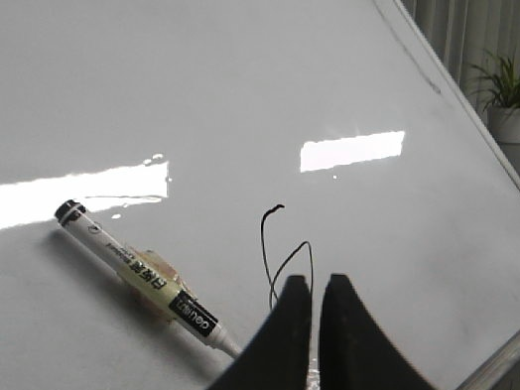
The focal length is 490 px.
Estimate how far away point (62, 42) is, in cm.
34.9
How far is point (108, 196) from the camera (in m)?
0.31
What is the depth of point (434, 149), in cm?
58.1
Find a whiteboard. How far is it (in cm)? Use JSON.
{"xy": [184, 91], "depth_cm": 39.3}
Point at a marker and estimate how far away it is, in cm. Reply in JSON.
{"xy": [157, 282], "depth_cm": 27.4}
